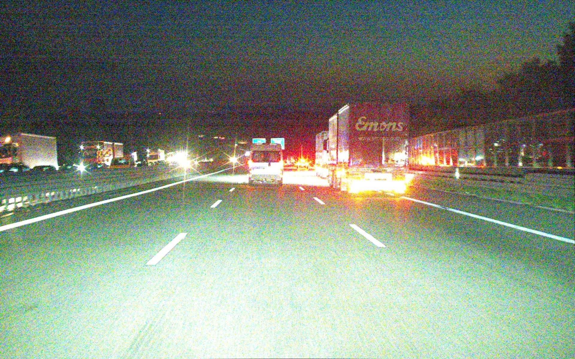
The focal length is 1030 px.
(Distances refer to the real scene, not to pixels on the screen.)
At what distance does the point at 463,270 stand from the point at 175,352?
24.1 feet

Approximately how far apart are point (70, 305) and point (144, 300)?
0.83 meters

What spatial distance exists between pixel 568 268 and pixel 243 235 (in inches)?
299

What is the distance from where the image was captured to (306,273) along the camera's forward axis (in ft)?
46.1

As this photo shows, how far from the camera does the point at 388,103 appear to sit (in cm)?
4213

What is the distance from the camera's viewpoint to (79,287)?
1228 centimetres

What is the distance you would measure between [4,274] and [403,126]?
30098mm

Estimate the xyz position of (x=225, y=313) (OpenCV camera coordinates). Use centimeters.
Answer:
(-60, 137, 1031)

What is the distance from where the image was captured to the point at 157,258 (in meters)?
15.9

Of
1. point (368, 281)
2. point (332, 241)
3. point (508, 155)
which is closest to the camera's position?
point (368, 281)

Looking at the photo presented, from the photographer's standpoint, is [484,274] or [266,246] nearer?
[484,274]

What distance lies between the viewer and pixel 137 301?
11.1 metres

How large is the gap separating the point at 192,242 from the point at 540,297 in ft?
27.6

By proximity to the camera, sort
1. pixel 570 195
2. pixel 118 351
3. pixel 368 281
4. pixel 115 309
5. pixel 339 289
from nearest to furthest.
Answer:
pixel 118 351 < pixel 115 309 < pixel 339 289 < pixel 368 281 < pixel 570 195

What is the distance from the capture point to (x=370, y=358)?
26.4 feet

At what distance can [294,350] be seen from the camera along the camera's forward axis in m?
8.32

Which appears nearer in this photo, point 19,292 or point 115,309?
point 115,309

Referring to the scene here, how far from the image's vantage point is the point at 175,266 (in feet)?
48.4

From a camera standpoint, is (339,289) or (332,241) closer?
(339,289)

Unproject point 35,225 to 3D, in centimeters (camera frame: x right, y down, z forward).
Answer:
(-566, 111, 2323)

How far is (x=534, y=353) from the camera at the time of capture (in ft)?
27.4

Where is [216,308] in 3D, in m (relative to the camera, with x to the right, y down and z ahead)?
(-0.72, 1.37, 10.67)

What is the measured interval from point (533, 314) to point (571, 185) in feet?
79.2
